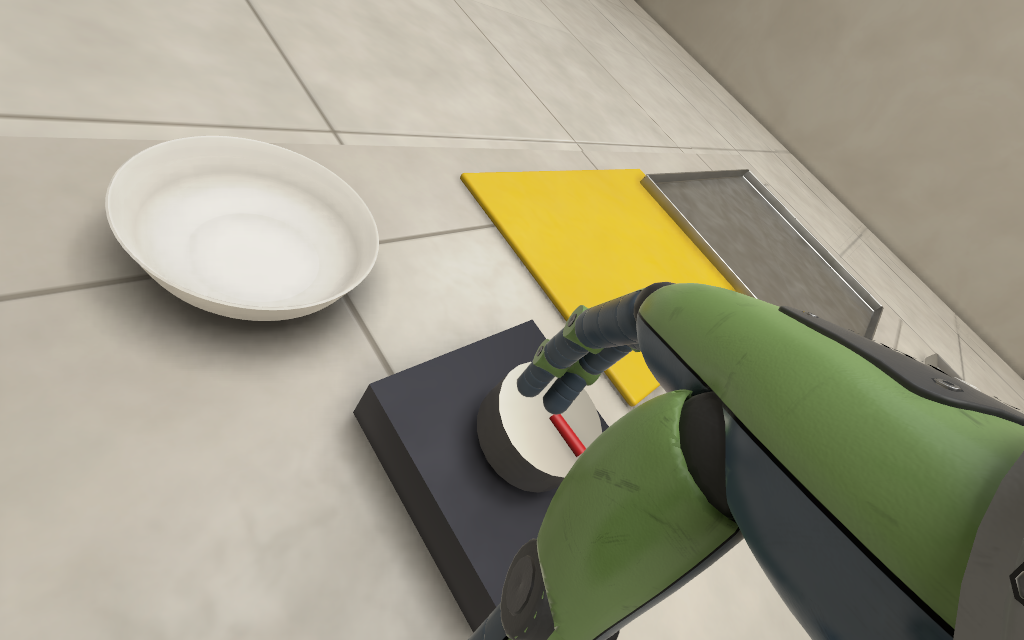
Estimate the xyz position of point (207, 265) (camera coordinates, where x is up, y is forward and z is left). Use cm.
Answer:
(4.3, 34.3, 24.2)

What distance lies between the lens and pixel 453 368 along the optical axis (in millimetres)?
351

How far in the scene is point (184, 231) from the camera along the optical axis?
34.7 centimetres

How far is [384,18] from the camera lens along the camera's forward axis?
899mm

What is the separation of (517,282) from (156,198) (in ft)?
1.141

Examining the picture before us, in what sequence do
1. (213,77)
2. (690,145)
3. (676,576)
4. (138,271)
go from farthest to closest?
(690,145), (213,77), (138,271), (676,576)

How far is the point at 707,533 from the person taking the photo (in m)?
0.072

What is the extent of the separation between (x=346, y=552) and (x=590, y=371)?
0.691 feet

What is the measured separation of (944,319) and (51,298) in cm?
290.7

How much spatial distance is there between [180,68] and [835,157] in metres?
2.967

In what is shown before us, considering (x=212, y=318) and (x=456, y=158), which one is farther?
(x=456, y=158)

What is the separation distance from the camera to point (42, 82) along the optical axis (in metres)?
0.436

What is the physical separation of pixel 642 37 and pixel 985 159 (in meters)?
1.731

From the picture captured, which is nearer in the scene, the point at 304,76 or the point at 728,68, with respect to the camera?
the point at 304,76

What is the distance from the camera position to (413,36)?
91.9 cm

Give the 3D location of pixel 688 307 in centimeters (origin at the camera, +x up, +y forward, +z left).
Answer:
(0.3, 9.9, -4.0)

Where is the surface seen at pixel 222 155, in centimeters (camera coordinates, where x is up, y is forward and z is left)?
(14.0, 36.7, 24.6)

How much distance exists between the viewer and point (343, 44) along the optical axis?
0.761 metres

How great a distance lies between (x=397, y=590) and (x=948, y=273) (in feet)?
10.032

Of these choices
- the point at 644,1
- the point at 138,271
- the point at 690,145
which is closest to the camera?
the point at 138,271

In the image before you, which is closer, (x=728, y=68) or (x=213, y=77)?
(x=213, y=77)

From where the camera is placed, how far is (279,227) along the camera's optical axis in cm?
39.7

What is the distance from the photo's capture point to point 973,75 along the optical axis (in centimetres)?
200.5
